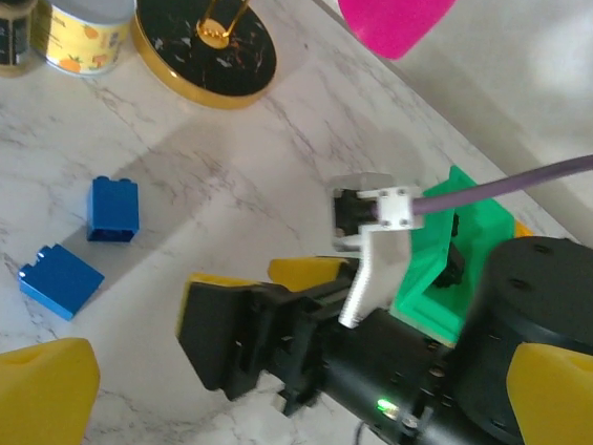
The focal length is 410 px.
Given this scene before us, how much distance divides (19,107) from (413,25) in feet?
1.048

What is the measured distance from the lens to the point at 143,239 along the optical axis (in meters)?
0.334

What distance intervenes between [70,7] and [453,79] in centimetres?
53.0

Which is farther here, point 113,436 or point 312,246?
point 312,246

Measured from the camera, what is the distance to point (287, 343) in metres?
0.202

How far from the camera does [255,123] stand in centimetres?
44.4

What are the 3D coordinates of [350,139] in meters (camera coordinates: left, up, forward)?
(-0.067, 0.105, 0.520)

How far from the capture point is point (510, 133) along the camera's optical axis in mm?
683

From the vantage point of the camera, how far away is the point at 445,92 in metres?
0.657

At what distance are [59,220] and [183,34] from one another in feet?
0.721

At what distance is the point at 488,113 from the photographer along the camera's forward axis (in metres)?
0.665

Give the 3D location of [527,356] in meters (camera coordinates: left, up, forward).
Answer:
(-0.051, -0.029, 0.089)

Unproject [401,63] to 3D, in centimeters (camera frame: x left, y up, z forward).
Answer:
(-16.3, 24.6, 64.0)

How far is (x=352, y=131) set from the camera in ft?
1.731

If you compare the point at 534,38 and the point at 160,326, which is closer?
the point at 160,326

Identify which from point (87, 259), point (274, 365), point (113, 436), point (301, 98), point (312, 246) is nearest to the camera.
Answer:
point (274, 365)

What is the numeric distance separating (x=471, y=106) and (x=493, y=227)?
237mm

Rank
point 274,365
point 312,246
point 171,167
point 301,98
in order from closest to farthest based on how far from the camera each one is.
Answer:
1. point 274,365
2. point 171,167
3. point 312,246
4. point 301,98

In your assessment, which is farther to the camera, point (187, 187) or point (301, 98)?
point (301, 98)

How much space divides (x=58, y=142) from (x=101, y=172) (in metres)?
0.039

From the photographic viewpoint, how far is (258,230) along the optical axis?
0.398 metres

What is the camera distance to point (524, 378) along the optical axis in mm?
90

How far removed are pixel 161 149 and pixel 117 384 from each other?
0.200 m
